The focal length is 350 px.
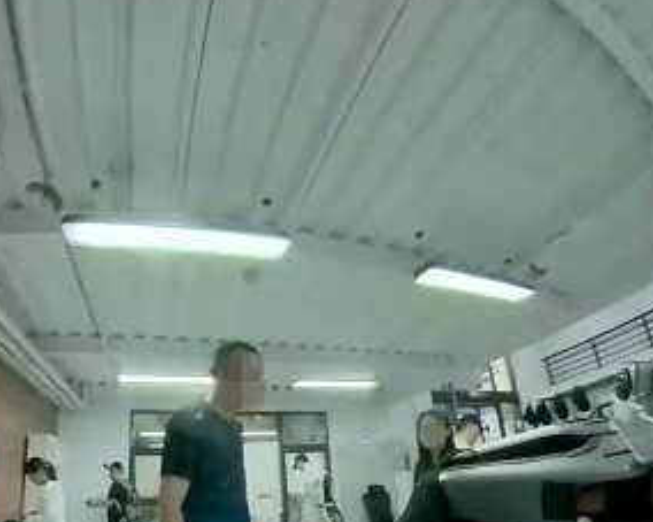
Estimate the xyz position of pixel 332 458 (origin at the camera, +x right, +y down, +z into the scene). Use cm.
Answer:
(17.8, 308.7, 494.3)

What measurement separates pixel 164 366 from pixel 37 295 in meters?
1.879

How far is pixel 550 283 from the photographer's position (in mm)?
3600

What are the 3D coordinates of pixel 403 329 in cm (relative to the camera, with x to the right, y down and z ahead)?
(94.3, 79.9, 420.6)

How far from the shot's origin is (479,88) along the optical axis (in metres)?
1.813

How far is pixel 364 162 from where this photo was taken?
214.5 centimetres

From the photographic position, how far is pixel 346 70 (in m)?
1.683

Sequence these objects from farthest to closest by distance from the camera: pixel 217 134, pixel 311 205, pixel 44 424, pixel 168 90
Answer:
1. pixel 44 424
2. pixel 311 205
3. pixel 217 134
4. pixel 168 90

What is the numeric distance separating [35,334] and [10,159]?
8.181 feet

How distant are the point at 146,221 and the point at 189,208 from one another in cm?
51.0

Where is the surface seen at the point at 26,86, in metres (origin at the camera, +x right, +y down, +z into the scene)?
(-1.311, -0.937, 1.302)

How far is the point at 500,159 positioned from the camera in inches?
87.05

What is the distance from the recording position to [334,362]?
14.567 feet

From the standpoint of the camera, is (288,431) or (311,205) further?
(288,431)

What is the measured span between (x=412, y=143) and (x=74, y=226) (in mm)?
1858

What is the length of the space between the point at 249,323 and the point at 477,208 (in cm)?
238.7

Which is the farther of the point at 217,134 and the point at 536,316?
the point at 536,316

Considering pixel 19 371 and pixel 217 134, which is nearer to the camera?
pixel 217 134

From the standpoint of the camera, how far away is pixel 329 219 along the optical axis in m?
2.512

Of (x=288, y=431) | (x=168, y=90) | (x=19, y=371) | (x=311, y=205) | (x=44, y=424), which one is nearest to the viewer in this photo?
(x=168, y=90)

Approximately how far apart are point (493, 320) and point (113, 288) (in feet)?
13.821

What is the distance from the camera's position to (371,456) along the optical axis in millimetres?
5206

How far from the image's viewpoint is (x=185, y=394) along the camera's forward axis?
4.668 meters
